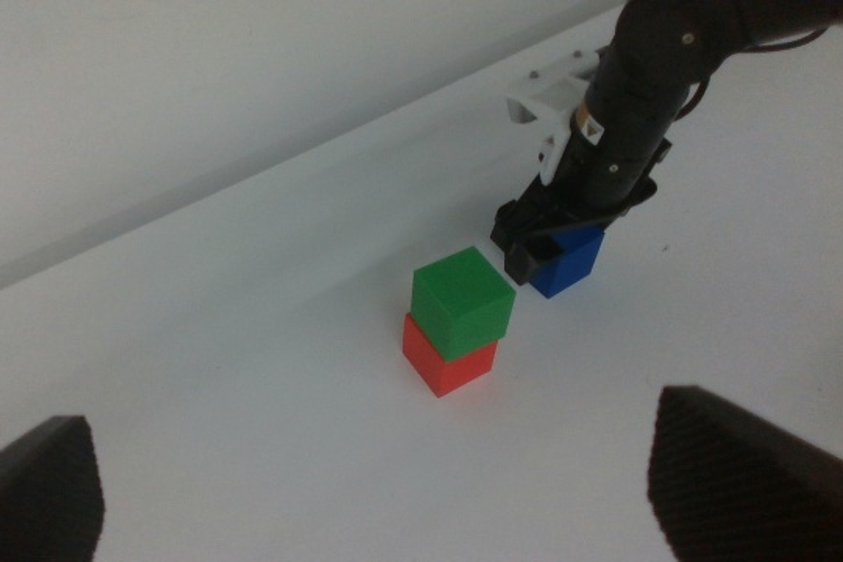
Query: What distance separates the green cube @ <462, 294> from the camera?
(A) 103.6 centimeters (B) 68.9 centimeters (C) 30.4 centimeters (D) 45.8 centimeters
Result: D
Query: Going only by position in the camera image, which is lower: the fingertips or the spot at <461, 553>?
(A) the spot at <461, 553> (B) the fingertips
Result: A
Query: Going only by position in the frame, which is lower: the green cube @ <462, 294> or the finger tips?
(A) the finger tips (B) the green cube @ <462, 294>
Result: A
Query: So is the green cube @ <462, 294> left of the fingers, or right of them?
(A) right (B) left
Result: A
